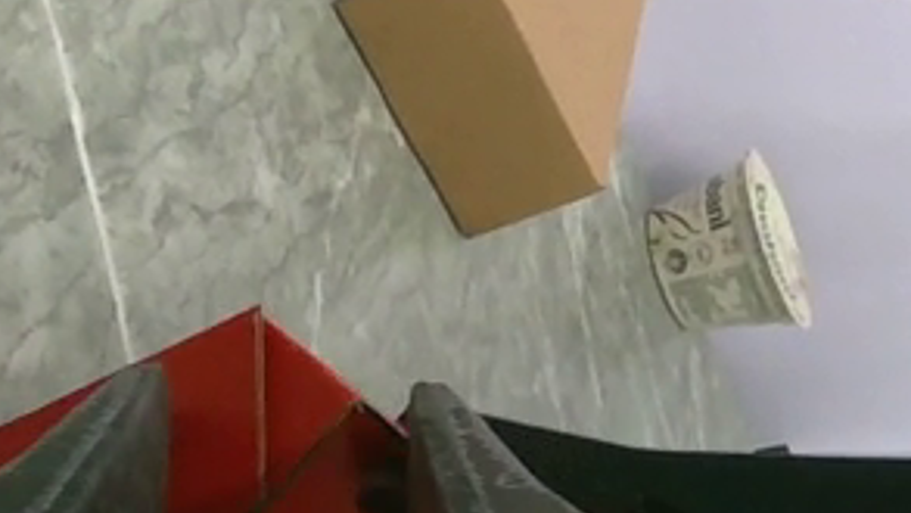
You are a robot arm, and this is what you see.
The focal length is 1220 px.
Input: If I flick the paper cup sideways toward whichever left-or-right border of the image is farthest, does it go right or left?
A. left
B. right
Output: A.
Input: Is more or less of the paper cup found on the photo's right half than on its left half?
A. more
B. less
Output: A.
